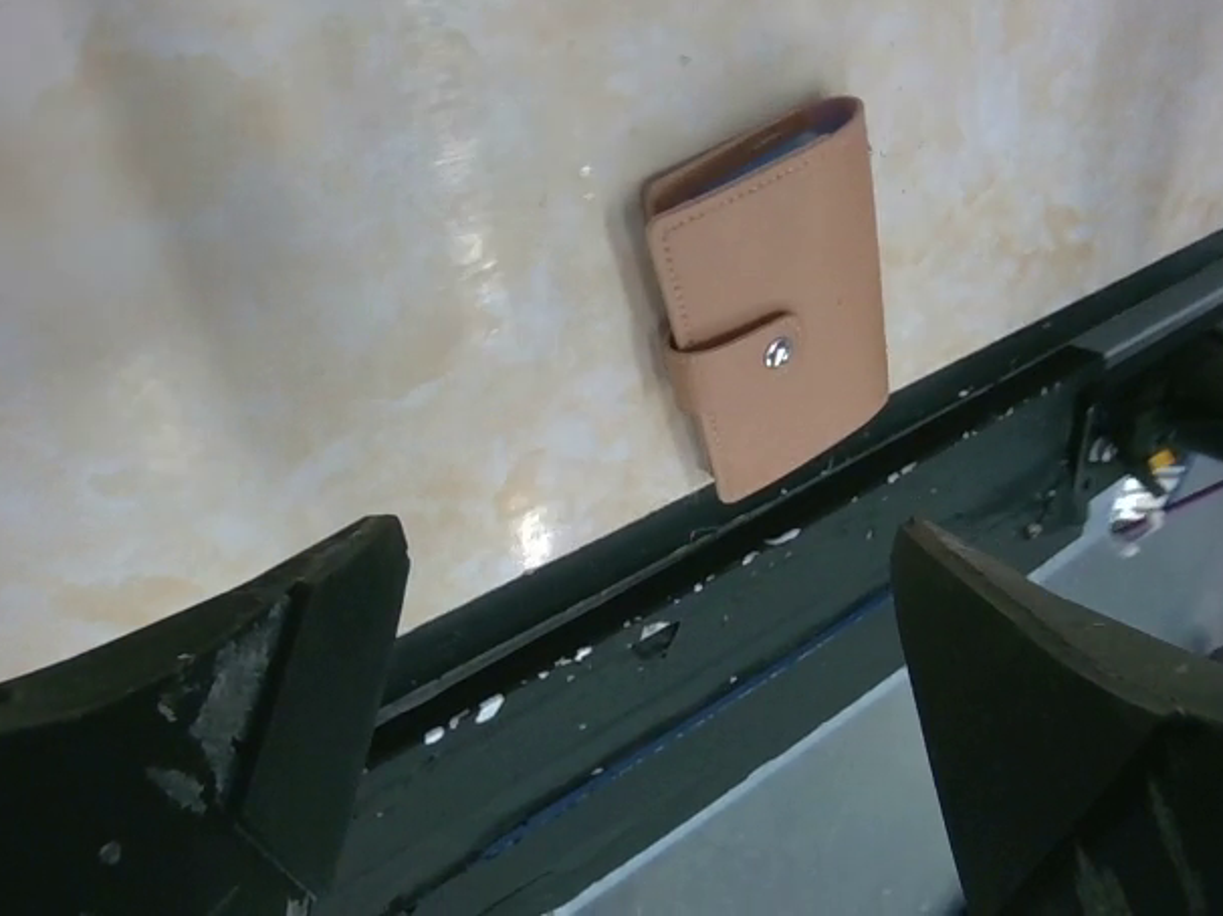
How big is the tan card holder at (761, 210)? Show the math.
Real size ≈ 10.5 cm
Opposite edges: (750, 134), (797, 465)
Size in pixels = √((797 − 750)² + (465 − 134)²) = 334 px
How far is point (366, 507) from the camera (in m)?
0.22
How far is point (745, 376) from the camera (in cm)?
25.4
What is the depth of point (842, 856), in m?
0.47
